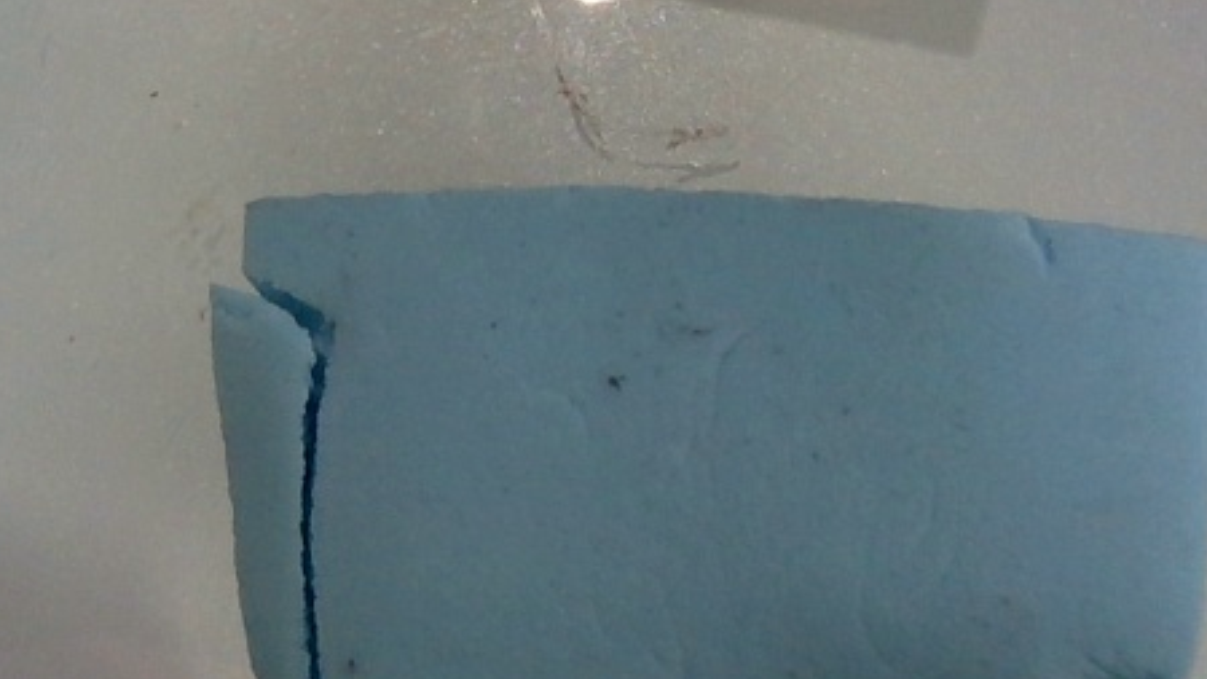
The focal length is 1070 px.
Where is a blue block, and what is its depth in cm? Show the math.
Pixel: (741, 559)
Edges: (237, 559), (1205, 559)
Apparent size = 1205 - 237 = 968 px
Physical size ~ 5.7 cm
Distance = focal length * physical size / apparent size = 1070 * 5.7 / 968 = 6.3 cm
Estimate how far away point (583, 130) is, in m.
0.19
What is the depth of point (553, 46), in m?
0.19
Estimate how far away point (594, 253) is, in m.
0.06
